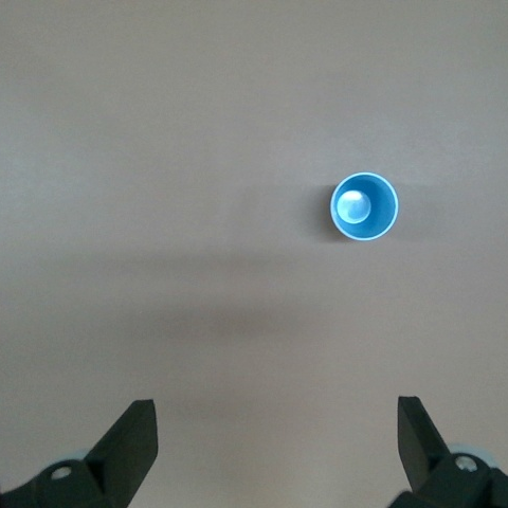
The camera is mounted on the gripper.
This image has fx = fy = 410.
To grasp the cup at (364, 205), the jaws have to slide right.
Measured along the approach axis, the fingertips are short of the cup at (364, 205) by 42.2 centimeters.
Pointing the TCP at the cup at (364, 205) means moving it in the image up.
